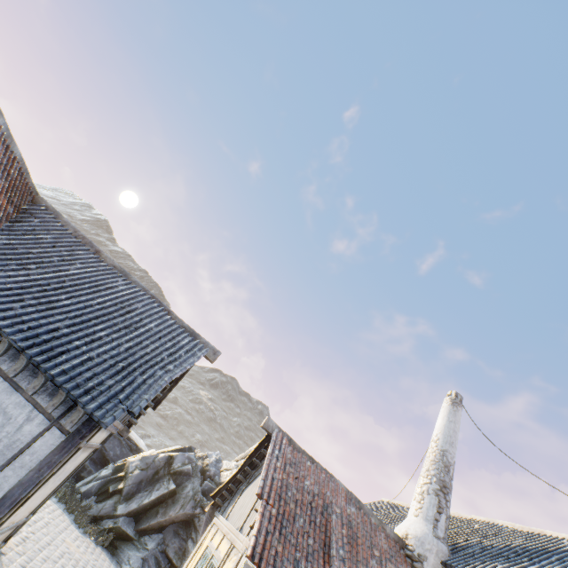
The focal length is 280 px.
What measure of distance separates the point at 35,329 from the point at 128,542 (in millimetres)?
11081

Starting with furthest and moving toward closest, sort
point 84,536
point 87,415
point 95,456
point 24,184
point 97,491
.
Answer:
point 95,456 → point 97,491 → point 84,536 → point 24,184 → point 87,415

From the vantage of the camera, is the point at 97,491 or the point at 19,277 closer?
the point at 19,277

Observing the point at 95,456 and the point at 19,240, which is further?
the point at 95,456

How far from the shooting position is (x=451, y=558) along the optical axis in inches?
340

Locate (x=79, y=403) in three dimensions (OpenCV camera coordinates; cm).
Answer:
(-369, 215, 512)

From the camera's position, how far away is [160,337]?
780 cm

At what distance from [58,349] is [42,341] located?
1.00ft

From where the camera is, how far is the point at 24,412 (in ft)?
17.9

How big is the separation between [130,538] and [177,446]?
579 cm

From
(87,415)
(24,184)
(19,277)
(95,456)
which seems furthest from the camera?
(95,456)

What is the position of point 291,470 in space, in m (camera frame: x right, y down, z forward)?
(0.22, 5.42, 8.24)

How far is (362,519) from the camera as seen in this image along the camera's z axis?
870 centimetres

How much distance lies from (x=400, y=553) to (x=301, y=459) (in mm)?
4101

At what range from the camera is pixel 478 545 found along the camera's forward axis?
9.42 m

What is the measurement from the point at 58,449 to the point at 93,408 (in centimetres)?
121

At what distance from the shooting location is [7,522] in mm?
5328

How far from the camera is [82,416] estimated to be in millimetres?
5641

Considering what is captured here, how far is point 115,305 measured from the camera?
25.2 feet

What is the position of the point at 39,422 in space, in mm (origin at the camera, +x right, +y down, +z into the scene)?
(-4712, 2659, 5473)

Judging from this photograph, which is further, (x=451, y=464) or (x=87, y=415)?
(x=451, y=464)

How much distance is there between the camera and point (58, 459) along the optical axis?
5324 mm

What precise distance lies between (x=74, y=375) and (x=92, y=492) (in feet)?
37.6
